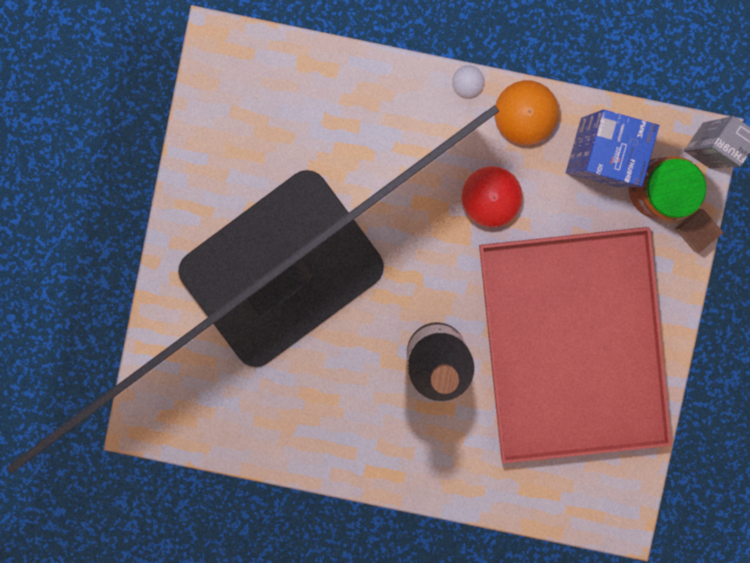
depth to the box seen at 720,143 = 6.1 feet
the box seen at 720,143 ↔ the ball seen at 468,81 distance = 1.1 feet
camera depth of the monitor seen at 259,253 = 6.7 feet
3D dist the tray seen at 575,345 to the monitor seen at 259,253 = 1.4 feet
